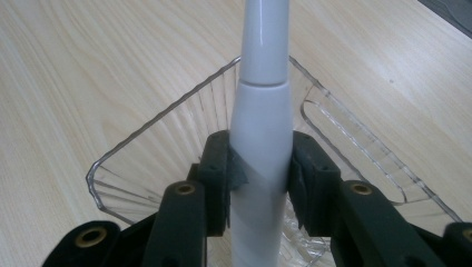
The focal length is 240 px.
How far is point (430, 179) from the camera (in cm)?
19.5
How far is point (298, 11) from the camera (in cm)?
25.9
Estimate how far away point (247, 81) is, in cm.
7.8
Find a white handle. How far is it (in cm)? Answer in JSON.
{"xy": [262, 111], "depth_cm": 7.9}
